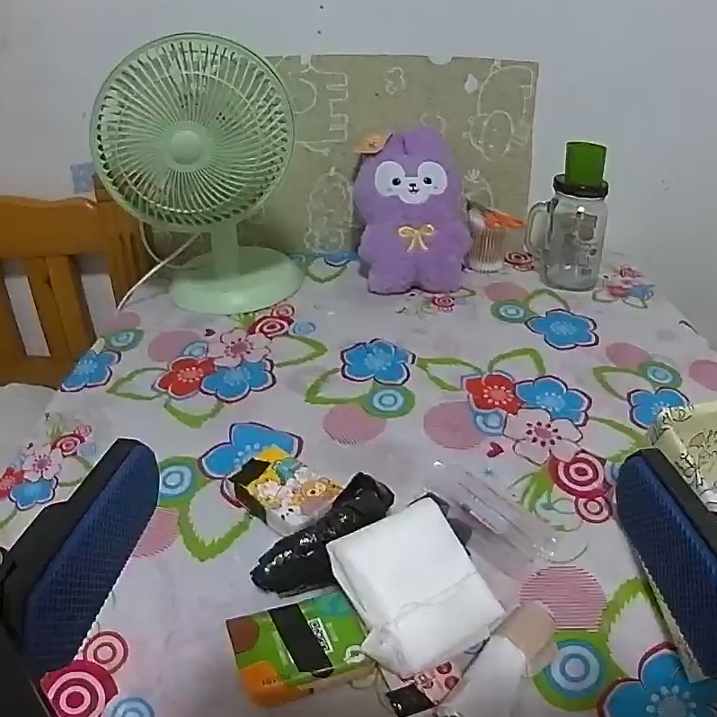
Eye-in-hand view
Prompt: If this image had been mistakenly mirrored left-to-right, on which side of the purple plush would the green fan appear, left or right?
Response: right

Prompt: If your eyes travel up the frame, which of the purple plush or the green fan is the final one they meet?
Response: the green fan

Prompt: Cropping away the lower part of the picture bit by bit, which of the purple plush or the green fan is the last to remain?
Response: the green fan

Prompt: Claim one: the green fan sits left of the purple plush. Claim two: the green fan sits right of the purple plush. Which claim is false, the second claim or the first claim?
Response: the second claim

